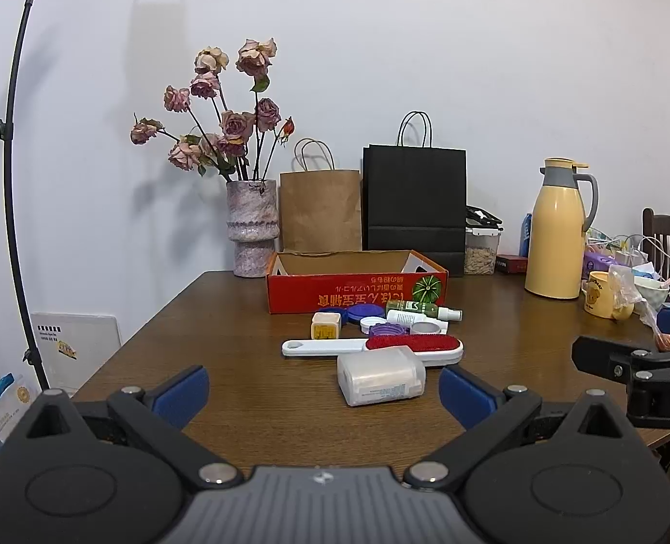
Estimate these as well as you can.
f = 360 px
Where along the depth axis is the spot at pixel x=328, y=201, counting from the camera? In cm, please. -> 90.4
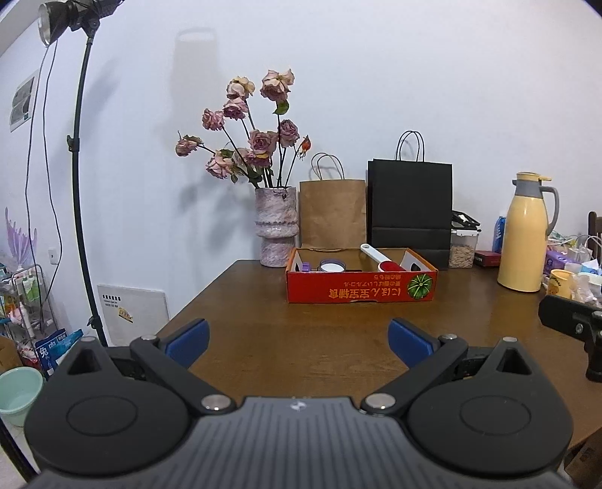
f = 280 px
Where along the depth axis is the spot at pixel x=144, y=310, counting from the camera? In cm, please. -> 108.5
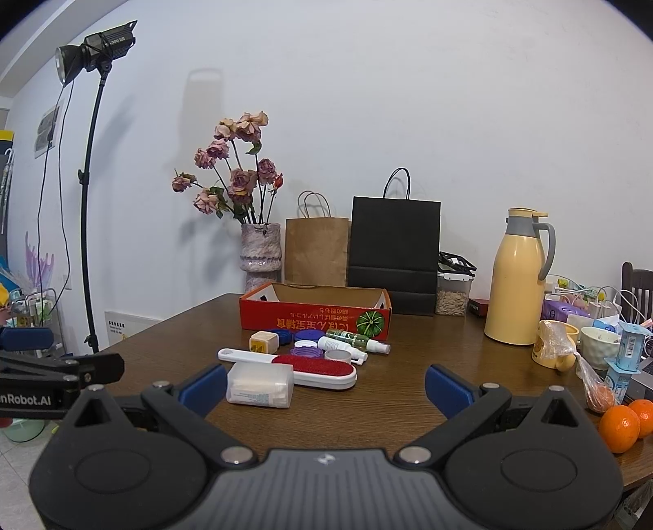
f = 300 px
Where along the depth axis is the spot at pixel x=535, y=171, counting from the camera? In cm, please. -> 79.7
